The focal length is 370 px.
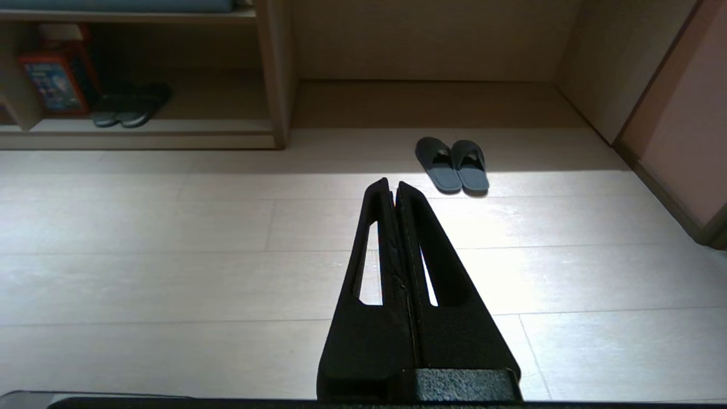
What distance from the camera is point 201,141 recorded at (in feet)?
4.026

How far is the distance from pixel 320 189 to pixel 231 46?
818mm

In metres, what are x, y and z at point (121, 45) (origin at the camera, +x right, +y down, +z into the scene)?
(-0.982, -0.644, 1.464)

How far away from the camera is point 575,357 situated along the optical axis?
0.765 meters

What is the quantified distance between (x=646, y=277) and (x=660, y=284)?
3.2 centimetres

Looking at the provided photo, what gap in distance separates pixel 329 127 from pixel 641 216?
1056mm

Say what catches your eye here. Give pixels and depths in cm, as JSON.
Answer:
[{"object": "slippers", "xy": [447, 163], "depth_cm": 121.5}]

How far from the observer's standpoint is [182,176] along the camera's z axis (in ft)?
3.779

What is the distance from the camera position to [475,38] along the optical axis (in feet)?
5.107

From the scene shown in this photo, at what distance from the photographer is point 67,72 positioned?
1.161 metres

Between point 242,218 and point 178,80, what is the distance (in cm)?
78.9

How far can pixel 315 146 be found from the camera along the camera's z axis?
4.237 ft

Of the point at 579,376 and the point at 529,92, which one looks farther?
the point at 529,92

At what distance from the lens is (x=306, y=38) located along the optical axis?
152.6 centimetres

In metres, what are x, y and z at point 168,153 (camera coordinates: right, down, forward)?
(-0.665, -0.175, 1.236)

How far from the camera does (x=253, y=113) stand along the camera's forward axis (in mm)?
1288

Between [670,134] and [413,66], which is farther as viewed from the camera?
[413,66]

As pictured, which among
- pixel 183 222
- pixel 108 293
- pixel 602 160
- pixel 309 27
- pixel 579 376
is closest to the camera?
pixel 579 376
